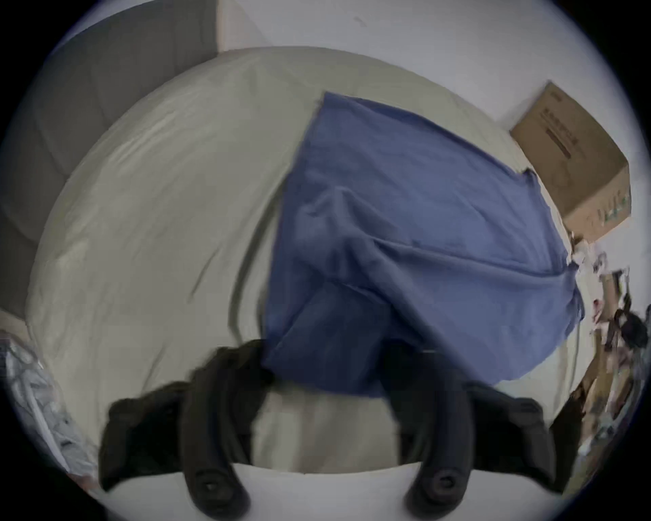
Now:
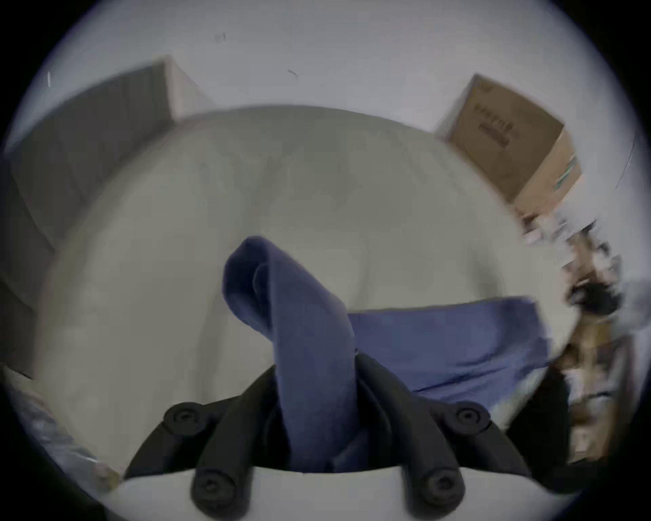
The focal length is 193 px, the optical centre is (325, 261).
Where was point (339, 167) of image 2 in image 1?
[418, 114]
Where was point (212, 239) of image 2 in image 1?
[256, 144]
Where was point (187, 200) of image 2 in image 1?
[228, 105]
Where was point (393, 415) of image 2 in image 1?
on the gripper
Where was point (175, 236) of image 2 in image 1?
[203, 137]
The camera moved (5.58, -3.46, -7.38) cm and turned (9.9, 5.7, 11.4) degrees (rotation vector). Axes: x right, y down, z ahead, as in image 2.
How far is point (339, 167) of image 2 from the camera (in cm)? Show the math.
In image 1: (418, 114)
Lens distortion: too large to triangulate
Estimated depth ~ 37.4 cm
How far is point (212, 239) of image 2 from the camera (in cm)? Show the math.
In image 1: (256, 144)
Lens distortion: too large to triangulate
Estimated depth ~ 22.4 cm
